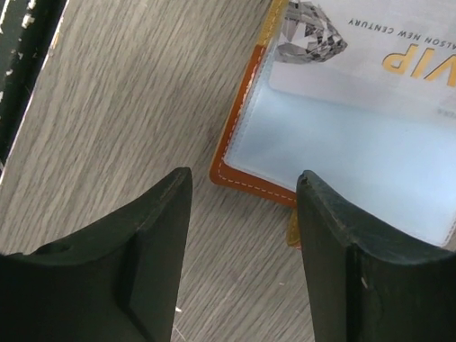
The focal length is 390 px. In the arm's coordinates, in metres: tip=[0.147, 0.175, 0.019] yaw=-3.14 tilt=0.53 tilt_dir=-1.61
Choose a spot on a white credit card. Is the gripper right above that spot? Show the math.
White credit card: at (392, 20)
Going straight down, the gripper lands at: (240, 171)
Error right in the image ≈ 0.049 m
Error up in the image ≈ 0.059 m
Image right, in the arm's axes = (cos(yaw), sin(yaw)) = (cos(-3.14), sin(-3.14)) = (-1.000, -0.002)
Image up, in the arm's axes = (-sin(yaw), cos(yaw)) = (0.002, -1.000)
Move = error right · image right + error up · image up = 0.049 · (-1.000, -0.002) + 0.059 · (0.002, -1.000) = (-0.049, -0.059) m
Target = tip + move = (0.147, 0.175) + (-0.049, -0.059) = (0.098, 0.116) m
Distance to move = √((-0.049)² + (-0.059)²) = 0.077 m
Lined up (within 0.02 m)? 0.077 ≥ 0.02, so no
